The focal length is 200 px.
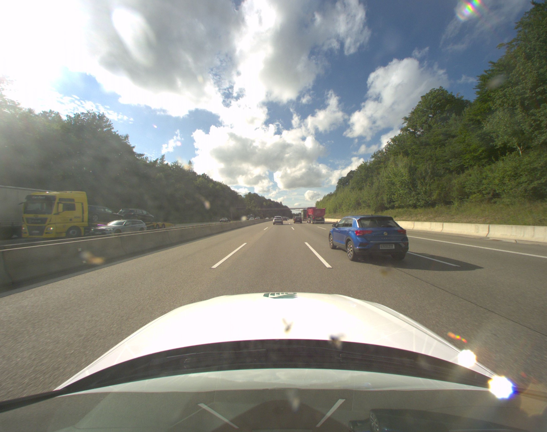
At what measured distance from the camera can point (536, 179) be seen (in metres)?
14.9

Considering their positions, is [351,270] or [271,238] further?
[271,238]

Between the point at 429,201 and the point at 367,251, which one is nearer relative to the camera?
the point at 367,251

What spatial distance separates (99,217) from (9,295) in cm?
1788

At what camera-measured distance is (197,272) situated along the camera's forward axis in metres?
5.68

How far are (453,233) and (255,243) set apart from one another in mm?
14183

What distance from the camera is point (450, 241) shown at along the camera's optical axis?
37.1 ft

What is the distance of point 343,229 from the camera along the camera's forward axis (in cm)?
784

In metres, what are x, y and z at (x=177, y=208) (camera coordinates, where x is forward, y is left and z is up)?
(67.34, 32.99, 2.18)

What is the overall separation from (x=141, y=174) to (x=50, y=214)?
45503mm

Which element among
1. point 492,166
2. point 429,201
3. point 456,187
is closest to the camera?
point 492,166

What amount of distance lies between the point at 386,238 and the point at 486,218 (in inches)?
744

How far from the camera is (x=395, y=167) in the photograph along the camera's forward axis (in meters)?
31.3

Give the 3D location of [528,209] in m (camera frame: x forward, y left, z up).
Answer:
(14.66, -18.01, 0.40)

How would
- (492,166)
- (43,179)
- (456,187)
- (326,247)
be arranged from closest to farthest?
(326,247) < (492,166) < (456,187) < (43,179)

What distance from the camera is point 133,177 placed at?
208 feet

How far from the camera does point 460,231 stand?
1451 cm

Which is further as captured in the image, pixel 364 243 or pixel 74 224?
pixel 74 224

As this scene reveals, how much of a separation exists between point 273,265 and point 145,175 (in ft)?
199

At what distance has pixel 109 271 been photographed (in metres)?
5.97

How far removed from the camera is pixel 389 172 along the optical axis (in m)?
34.2

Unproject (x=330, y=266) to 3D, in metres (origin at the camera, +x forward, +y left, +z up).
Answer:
(6.18, -1.60, -1.53)

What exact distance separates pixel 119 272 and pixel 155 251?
12.2ft
